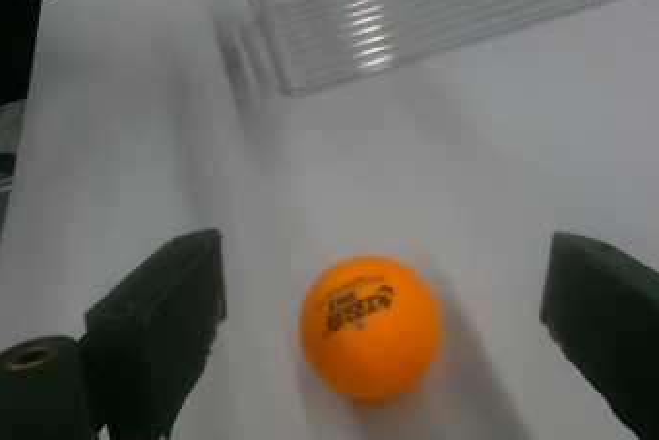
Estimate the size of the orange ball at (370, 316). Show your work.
Real size ≈ 3.7 cm
Endpoints: (370, 256), (370, 398)
Size in the image = 398 - 256 = 142 px
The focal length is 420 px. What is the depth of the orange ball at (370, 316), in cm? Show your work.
Distance = focal length * real size / size in the image = 420 * 3.7 / 142 = 10.9 cm
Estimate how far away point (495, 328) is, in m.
0.138
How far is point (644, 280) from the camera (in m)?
0.069
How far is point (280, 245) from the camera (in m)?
0.166
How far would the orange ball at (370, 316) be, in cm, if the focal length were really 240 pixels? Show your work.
Distance = focal length * real size / size in the image = 240 * 3.7 / 142 = 6.3 cm
